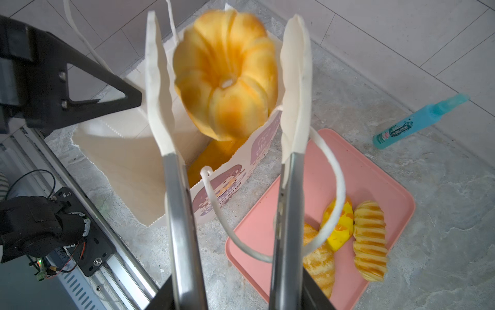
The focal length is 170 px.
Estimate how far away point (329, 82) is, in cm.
48.4
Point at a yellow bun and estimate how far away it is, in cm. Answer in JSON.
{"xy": [225, 49], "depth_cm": 11.5}
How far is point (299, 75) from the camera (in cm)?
8.2
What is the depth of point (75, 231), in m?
0.364
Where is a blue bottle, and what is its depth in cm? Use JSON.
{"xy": [425, 116], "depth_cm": 32.0}
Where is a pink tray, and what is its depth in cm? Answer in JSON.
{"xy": [370, 184], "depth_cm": 41.2}
